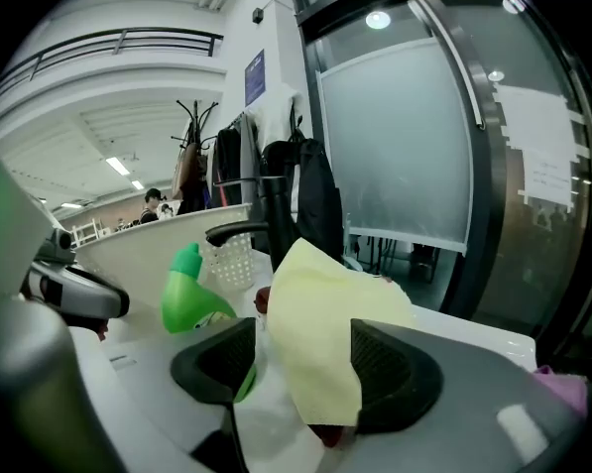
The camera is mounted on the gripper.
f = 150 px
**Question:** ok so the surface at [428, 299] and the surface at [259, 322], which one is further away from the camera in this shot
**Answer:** surface at [428, 299]

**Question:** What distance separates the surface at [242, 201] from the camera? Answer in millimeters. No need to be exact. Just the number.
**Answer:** 654

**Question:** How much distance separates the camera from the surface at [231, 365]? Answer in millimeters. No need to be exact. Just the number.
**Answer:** 59

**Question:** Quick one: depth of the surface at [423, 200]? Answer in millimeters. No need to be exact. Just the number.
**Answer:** 658

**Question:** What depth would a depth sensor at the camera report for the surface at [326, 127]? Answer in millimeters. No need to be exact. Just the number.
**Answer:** 952

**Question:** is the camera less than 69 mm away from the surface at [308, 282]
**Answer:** no

